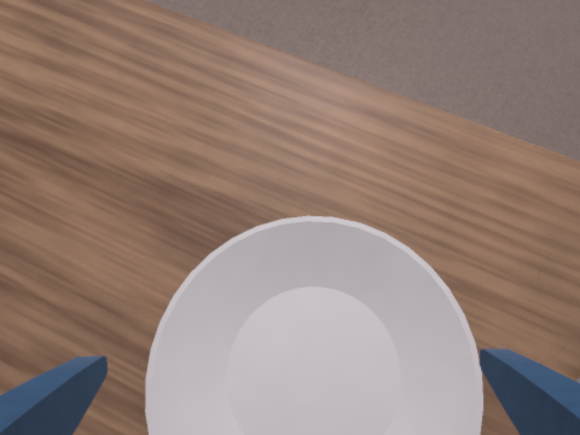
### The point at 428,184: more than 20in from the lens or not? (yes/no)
No

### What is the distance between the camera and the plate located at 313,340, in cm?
Depth: 22.5cm.

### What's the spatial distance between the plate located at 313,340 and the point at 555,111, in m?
The distance is about 1.285m.

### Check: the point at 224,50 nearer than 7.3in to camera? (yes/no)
No

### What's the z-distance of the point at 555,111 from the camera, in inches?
Roughly 46.7in.

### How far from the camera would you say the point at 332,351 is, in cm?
22.2cm, roughly.

